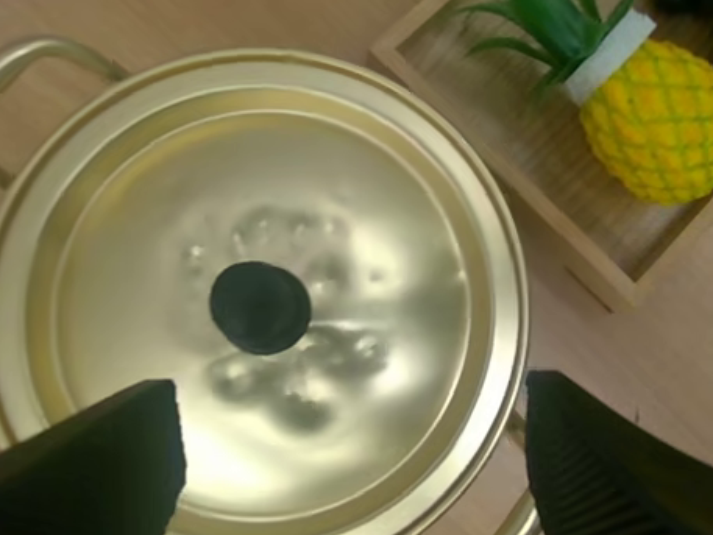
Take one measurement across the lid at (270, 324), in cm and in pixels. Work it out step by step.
Physical span ~ 17.0 cm
Opposite edges: (52, 136), (463, 491)
Span in pixels = sqrt((463 - 52)**2 + (491 - 136)**2) = 543 px
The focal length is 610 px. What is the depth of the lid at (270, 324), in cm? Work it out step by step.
Depth = focal length * physical span / span in pixels = 610 * 17.0 / 543 = 19.1 cm
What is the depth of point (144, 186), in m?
0.196
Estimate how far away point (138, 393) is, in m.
0.106
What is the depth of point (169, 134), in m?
0.198
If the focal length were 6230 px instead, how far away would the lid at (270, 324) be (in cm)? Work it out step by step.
Depth = focal length * physical span / span in pixels = 6230 * 17.0 / 543 = 195.0 cm
